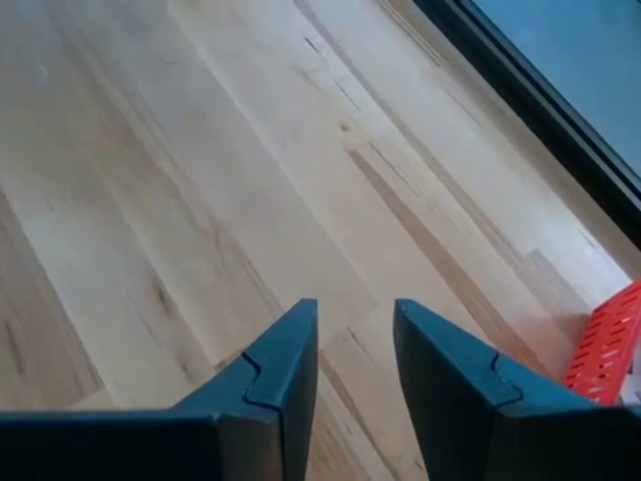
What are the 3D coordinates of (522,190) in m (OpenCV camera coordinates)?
(0.138, -0.034, 0.294)

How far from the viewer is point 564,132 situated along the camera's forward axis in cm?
30.3

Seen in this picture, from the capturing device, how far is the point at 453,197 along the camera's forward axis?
0.914 ft

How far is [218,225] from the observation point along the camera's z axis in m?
0.237

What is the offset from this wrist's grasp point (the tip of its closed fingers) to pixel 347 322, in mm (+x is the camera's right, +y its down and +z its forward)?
(4, 25, 122)

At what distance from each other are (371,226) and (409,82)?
123 millimetres

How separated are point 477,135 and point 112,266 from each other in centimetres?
24.8

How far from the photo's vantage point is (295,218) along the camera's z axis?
0.249 metres

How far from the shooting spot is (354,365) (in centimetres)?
22.3

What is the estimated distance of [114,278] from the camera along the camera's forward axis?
21.4cm

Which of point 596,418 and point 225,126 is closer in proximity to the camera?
point 596,418

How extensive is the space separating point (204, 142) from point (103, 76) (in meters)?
0.075

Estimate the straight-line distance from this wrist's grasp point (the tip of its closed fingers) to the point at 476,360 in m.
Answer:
0.041

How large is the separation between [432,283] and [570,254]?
4.13 inches

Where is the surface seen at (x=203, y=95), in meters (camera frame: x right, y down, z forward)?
(-0.073, -0.090, 0.269)

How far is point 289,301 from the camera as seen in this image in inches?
9.00

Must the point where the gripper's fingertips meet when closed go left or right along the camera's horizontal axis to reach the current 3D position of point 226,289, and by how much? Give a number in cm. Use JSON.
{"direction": "left", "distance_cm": 5.9}

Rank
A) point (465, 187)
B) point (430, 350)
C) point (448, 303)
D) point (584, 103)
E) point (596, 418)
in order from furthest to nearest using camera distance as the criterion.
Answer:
point (584, 103) → point (465, 187) → point (448, 303) → point (430, 350) → point (596, 418)

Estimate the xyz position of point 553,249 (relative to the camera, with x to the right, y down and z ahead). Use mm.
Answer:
(152, 6, 280)

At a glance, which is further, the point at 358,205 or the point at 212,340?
the point at 358,205

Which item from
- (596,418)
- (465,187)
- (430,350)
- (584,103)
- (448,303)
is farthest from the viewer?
(584,103)

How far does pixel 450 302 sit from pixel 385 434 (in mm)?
82

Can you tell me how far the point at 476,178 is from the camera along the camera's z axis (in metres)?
0.289

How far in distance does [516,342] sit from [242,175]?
18.6 cm

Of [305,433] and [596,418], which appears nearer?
[596,418]

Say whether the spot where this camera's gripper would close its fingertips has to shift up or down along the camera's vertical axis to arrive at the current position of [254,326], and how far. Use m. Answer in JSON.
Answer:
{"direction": "down", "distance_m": 0.025}

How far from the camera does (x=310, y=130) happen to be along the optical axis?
0.276 meters
